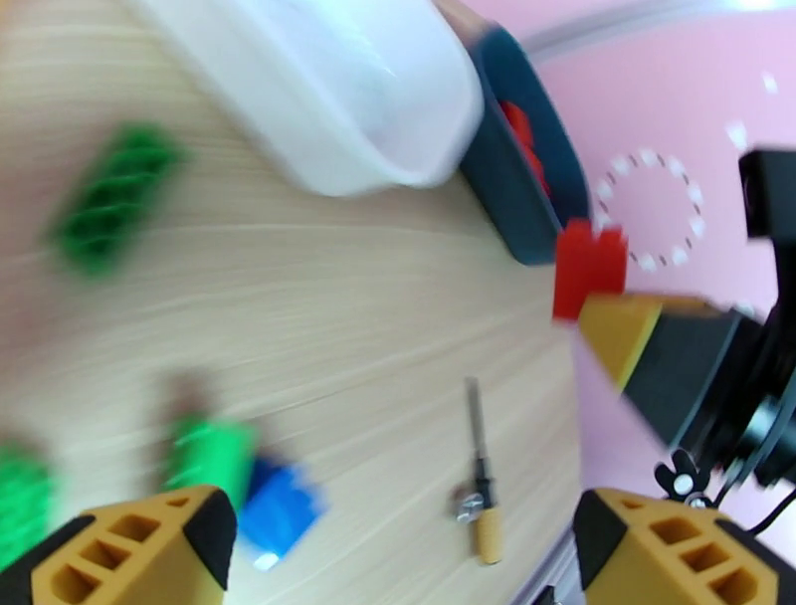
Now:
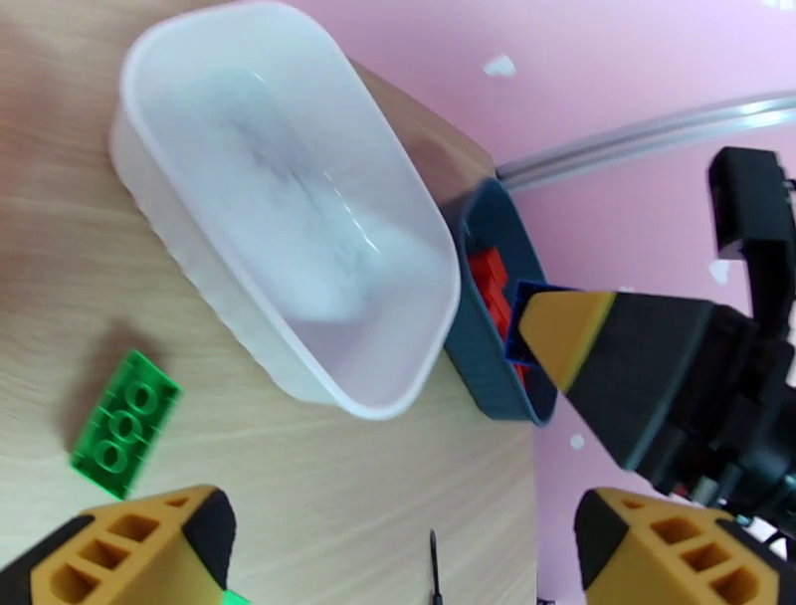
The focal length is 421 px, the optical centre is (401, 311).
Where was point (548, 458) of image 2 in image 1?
hidden
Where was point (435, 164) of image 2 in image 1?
hidden
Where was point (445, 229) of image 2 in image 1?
[457, 45]
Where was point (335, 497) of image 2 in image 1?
[361, 315]
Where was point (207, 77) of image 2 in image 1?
out of view
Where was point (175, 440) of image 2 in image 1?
[176, 227]
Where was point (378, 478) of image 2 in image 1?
[408, 302]
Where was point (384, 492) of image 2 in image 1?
[416, 319]
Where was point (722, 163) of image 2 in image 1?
moved
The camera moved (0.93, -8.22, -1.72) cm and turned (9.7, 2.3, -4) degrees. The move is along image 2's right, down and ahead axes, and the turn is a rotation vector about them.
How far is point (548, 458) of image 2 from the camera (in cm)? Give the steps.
Match in image 1: hidden, so can't triangulate
Estimated depth ≈ 59.6 cm
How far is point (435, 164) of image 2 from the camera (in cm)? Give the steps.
Match in image 1: hidden, so can't triangulate
Estimated depth ≈ 43.9 cm
